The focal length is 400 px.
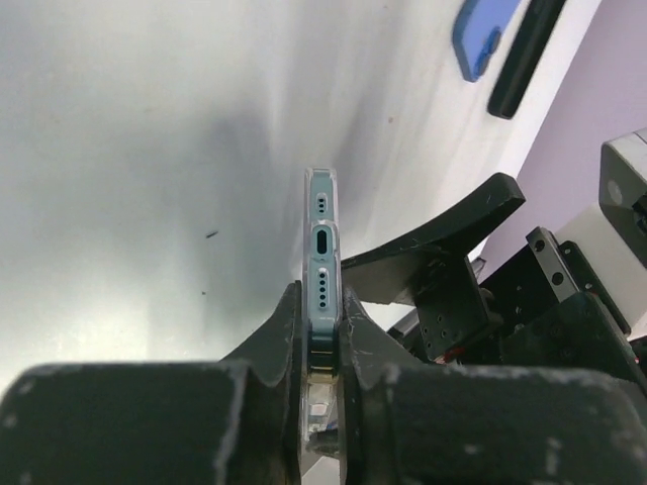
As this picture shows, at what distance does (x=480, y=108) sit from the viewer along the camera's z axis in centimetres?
36.6

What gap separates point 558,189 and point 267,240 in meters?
0.702

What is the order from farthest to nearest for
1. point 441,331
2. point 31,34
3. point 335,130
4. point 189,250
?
point 441,331
point 335,130
point 189,250
point 31,34

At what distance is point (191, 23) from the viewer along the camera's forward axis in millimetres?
117

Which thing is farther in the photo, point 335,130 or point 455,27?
point 455,27

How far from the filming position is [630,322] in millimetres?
157

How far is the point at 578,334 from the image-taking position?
160mm

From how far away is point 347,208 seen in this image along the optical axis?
25.1 centimetres

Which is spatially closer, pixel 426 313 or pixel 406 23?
pixel 406 23

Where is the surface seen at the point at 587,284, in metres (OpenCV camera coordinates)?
(0.114, 0.017, 0.171)

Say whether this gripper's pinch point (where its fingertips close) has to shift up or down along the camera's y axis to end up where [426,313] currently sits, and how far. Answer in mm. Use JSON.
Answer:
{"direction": "down", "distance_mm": 24}

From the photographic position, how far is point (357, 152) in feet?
0.749

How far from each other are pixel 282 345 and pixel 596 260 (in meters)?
0.153

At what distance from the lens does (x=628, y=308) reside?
0.158 metres

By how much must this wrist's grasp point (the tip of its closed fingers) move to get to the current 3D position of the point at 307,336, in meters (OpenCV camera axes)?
(-0.003, 0.007, -0.044)

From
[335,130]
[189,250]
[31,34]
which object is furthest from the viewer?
[335,130]

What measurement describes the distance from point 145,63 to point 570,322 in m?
0.183

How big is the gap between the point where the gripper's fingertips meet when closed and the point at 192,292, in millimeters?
62

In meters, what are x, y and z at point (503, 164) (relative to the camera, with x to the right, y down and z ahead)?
(0.253, -0.117, 0.562)

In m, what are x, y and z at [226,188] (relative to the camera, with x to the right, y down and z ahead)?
(-0.041, -0.023, 0.160)

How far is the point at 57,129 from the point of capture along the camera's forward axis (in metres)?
0.102

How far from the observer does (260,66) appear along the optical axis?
14.5 cm

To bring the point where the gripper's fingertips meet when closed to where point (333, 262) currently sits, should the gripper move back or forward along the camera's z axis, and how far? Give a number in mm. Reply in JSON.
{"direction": "back", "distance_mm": 30}

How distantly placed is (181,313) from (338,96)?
0.409 feet

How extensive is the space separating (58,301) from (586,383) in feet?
0.462

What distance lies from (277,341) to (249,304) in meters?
0.126

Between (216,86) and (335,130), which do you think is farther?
(335,130)
